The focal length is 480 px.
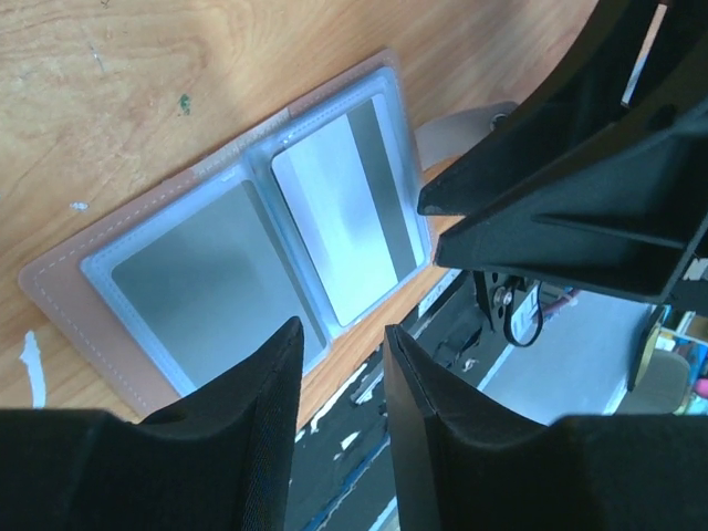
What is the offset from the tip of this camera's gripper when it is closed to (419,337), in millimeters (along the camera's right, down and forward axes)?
(42, 23, 137)

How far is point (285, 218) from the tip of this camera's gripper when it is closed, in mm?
50

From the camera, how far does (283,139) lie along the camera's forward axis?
6.46 inches

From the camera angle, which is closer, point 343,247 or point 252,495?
point 252,495

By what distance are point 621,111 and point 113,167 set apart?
185 mm

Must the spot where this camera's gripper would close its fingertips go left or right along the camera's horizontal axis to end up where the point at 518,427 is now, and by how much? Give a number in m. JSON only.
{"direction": "right", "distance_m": 0.028}

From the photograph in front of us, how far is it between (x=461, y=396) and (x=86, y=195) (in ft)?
0.382

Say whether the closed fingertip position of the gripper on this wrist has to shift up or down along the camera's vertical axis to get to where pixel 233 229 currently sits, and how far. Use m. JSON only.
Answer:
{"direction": "up", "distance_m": 0.032}

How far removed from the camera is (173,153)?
14.9 cm

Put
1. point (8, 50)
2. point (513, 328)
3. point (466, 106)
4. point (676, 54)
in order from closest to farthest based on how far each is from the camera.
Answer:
point (8, 50), point (676, 54), point (466, 106), point (513, 328)

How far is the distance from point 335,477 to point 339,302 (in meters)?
0.119

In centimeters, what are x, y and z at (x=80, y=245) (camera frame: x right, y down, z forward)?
(-8.0, -0.6, 13.6)

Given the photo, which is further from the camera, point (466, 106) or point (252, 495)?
point (466, 106)

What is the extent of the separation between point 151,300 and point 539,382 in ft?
1.314

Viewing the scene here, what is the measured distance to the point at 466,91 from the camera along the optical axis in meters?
0.246

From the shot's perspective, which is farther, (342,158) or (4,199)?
(342,158)

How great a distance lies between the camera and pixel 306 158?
0.565ft

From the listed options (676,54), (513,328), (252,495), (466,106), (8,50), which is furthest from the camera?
(513,328)

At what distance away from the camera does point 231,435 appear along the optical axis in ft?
0.207

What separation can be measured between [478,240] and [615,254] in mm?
53

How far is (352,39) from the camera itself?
0.186m

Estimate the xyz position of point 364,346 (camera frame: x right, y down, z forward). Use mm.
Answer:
(5, 42, 249)

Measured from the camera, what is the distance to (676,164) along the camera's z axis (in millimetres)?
157

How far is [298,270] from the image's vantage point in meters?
0.186

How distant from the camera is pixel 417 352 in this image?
0.378ft

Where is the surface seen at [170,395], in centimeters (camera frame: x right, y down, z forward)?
(-6.4, 4.5, 16.5)

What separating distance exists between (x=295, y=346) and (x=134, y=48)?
9.5 centimetres
